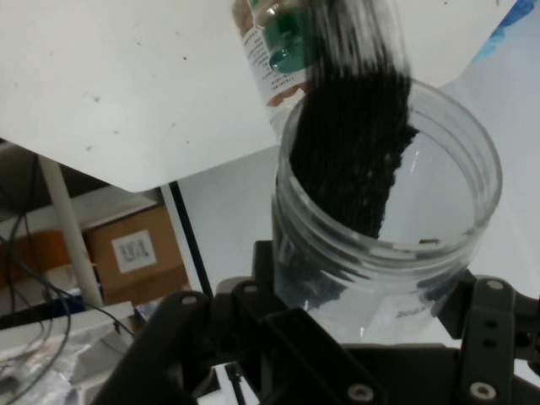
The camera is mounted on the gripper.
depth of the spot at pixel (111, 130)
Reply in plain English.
Roughly 23.0 inches from the viewpoint.

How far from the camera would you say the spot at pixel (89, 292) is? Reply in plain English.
It's roughly 45.6 inches from the lens.

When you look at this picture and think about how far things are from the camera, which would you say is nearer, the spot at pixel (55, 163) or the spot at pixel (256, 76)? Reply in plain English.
Closer: the spot at pixel (256, 76)

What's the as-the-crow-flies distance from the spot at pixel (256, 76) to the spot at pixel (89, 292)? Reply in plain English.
Just about 35.3 inches.

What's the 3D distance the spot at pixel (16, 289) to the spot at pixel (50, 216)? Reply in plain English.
Around 7.9 inches.

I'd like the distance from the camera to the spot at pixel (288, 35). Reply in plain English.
11.7 inches.

